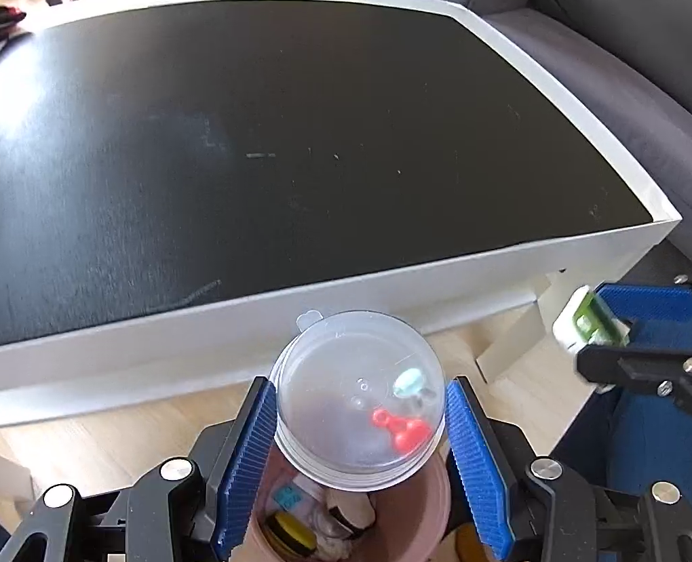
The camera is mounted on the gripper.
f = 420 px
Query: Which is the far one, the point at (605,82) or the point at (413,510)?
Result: the point at (605,82)
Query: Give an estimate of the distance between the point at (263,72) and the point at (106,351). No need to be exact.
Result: 0.26m
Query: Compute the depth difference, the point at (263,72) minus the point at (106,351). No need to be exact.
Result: 0.14m
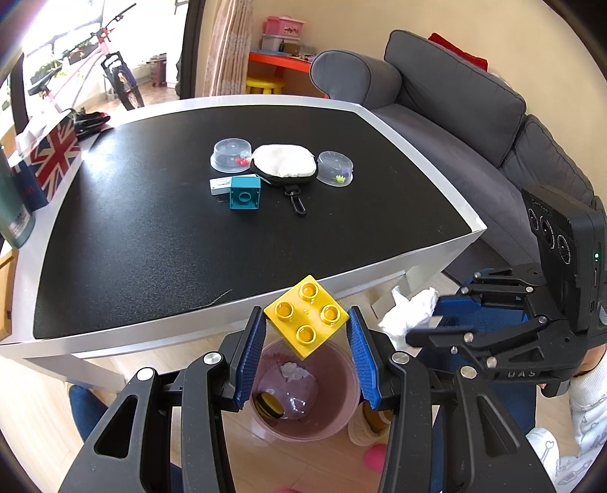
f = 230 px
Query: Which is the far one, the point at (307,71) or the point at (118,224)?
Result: the point at (307,71)
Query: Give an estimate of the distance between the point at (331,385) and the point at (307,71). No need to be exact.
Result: 1.30m
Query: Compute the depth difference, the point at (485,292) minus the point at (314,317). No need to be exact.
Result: 0.04m
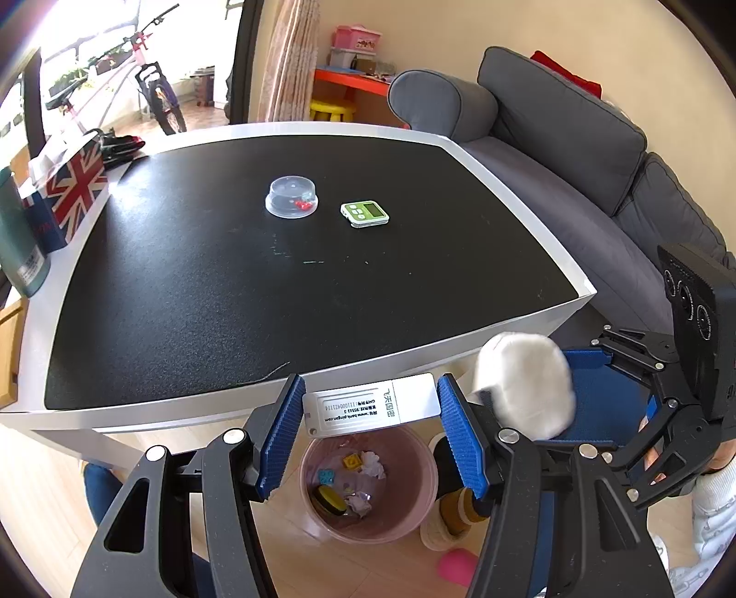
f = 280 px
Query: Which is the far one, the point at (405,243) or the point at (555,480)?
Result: the point at (405,243)
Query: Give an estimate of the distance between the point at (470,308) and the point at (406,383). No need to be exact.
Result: 0.17m
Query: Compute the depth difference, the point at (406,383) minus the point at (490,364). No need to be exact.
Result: -0.03m
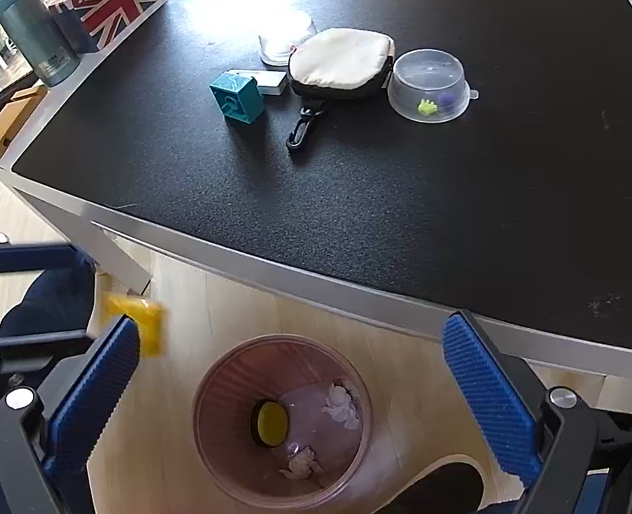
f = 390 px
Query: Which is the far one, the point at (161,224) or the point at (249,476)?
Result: the point at (249,476)
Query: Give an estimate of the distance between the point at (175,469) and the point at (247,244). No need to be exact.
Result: 0.56m
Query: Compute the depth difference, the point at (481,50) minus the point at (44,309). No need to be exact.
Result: -0.19m
